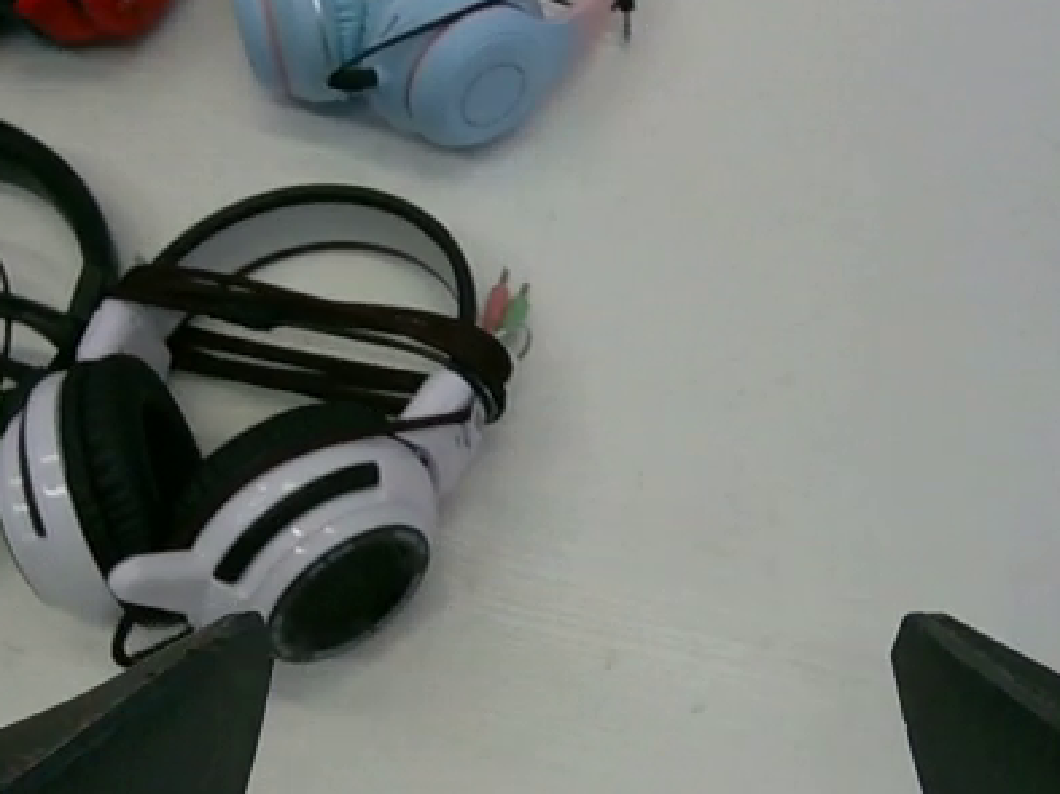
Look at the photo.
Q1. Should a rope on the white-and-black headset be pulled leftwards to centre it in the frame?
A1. No

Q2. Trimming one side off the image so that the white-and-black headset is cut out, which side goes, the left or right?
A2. Left

